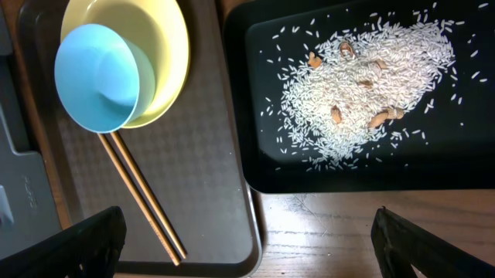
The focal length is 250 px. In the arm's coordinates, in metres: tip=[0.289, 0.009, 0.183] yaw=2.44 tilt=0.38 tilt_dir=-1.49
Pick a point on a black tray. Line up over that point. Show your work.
Black tray: at (445, 161)
Spot straight below the gripper: (293, 142)
Error right in the image ~ 0.147 m
Error up in the image ~ -0.011 m
Image right, in the arm's axes = (cos(yaw), sin(yaw)) = (cos(2.44), sin(2.44)) = (-0.764, 0.645)
Image up, in the arm's axes = (-sin(yaw), cos(yaw)) = (-0.645, -0.764)
Move = error right * image right + error up * image up = 0.147 * (-0.764, 0.645) + (-0.011) * (-0.645, -0.764) = (-0.105, 0.103) m
Goal = tip + move = (0.289, 0.009) + (-0.105, 0.103) = (0.184, 0.112) m
Length of the move = sqrt((-0.105)**2 + 0.103**2) = 0.147 m
Lined up to begin with (within 0.02 m)? 0.147 >= 0.02, so no
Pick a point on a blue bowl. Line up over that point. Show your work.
Blue bowl: at (104, 69)
Spot straight below the gripper: (293, 142)
Error right in the image ~ -0.248 m
Error up in the image ~ 0.084 m
Image right, in the arm's axes = (cos(yaw), sin(yaw)) = (cos(2.44), sin(2.44)) = (-0.764, 0.645)
Image up, in the arm's axes = (-sin(yaw), cos(yaw)) = (-0.645, -0.764)
Move = error right * image right + error up * image up = -0.248 * (-0.764, 0.645) + 0.084 * (-0.645, -0.764) = (0.135, -0.224) m
Goal = tip + move = (0.289, 0.009) + (0.135, -0.224) = (0.424, -0.215) m
Length of the move = sqrt(0.135**2 + (-0.224)**2) = 0.262 m
Lined up to begin with (within 0.02 m)? 0.262 >= 0.02, so no
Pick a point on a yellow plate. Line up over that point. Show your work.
Yellow plate: at (147, 20)
Spot straight below the gripper: (293, 142)
Error right in the image ~ -0.178 m
Error up in the image ~ 0.141 m
Image right, in the arm's axes = (cos(yaw), sin(yaw)) = (cos(2.44), sin(2.44)) = (-0.764, 0.645)
Image up, in the arm's axes = (-sin(yaw), cos(yaw)) = (-0.645, -0.764)
Move = error right * image right + error up * image up = -0.178 * (-0.764, 0.645) + 0.141 * (-0.645, -0.764) = (0.045, -0.223) m
Goal = tip + move = (0.289, 0.009) + (0.045, -0.223) = (0.334, -0.214) m
Length of the move = sqrt(0.045**2 + (-0.223)**2) = 0.227 m
Lined up to begin with (within 0.02 m)? 0.227 >= 0.02, so no
